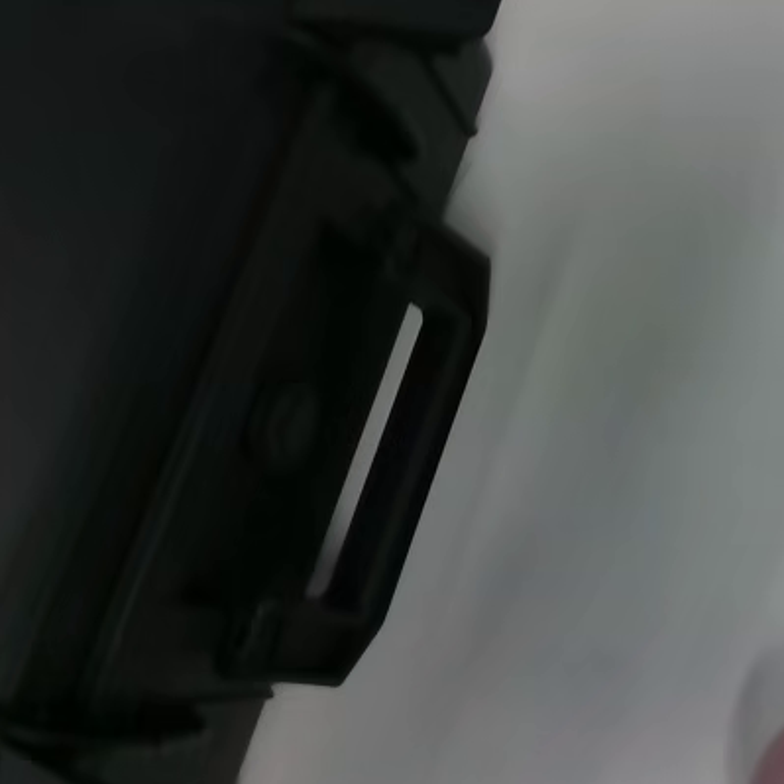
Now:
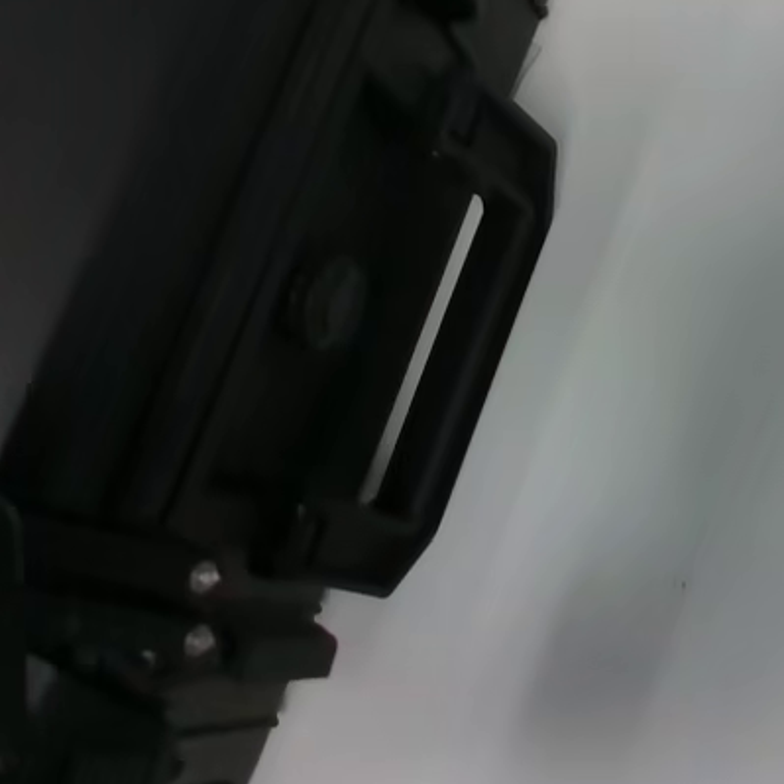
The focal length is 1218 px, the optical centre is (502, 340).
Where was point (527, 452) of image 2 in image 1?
[466, 541]
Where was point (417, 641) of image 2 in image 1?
[365, 721]
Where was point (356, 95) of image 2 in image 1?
[313, 239]
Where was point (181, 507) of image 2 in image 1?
[156, 625]
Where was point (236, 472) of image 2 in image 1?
[203, 584]
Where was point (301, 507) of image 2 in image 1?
[262, 611]
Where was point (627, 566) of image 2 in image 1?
[560, 646]
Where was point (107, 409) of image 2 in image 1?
[91, 544]
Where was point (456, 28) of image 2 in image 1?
[401, 166]
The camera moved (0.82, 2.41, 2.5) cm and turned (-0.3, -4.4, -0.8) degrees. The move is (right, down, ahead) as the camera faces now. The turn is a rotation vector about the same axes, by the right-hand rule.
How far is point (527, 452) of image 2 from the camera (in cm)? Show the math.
In image 1: (466, 541)
Lens distortion: small
With the camera's turn undone = (466, 541) rotated by (0.3, 4.4, 0.8) degrees = (557, 535)
Shift in y = 535 - 452 = 83 px
Pixels from centre = 535 - 340 = 195 px
Depth = (focal length * move down - pixels from centre * move ahead) / shift = (1218 * 2.41 - 195 * 2.5) / 83 = (2935.38 - 487.5) / 83 = 2447.88 / 83 = 29.5 cm
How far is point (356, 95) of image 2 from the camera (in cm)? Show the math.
In image 1: (313, 239)
Lens distortion: small
With the camera's turn undone = (313, 239) rotated by (0.3, 4.4, 0.8) degrees = (409, 232)
Shift in y = 232 - 95 = 137 px
Pixels from centre = 232 - 340 = -108 px
Depth = (focal length * move down - pixels from centre * move ahead) / shift = (1218 * 2.41 - (-108) * 2.5) / 137 = (2935.38 - (-270)) / 137 = 3205.38 / 137 = 23.4 cm
